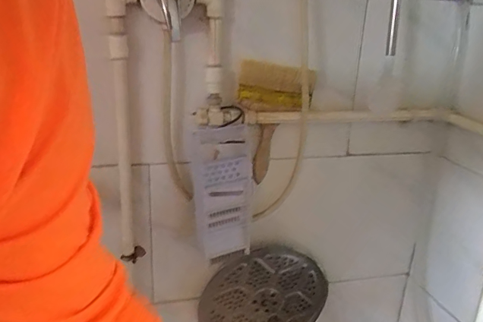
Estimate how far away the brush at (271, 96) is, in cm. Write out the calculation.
Opposite edges: (280, 64), (258, 183)
Real size parallel to the image plane ≈ 22.0 cm
Size in pixels = √((280 - 258)² + (183 - 64)²) = 121 px
Focal length ≈ 440 px
Depth = focal length × real size / size in pixels = 440 × 22.0 / 121 = 80.0 cm
